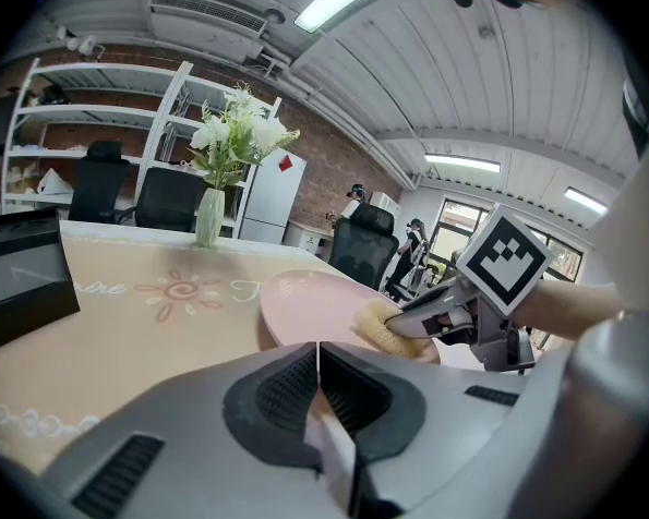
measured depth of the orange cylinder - can't see any orange cylinder
the spot at (228, 256) depth (from camera) - 0.31 m
plate pixel - (305, 302)
direct distance the spot at (316, 273)–the spot at (434, 200) - 4.50 m
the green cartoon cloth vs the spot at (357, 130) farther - not in the image
